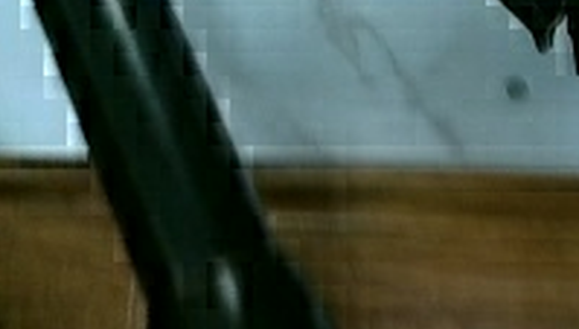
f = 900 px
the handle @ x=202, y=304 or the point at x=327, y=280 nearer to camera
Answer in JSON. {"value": "handle @ x=202, y=304"}
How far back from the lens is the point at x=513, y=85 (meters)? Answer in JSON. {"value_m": 0.223}
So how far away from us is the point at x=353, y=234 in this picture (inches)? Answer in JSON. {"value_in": 8.1}
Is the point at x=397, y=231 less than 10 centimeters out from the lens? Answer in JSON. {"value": false}
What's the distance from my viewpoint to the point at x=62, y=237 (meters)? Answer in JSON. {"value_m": 0.211}
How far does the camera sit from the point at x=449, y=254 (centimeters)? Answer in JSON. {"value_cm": 20.2}
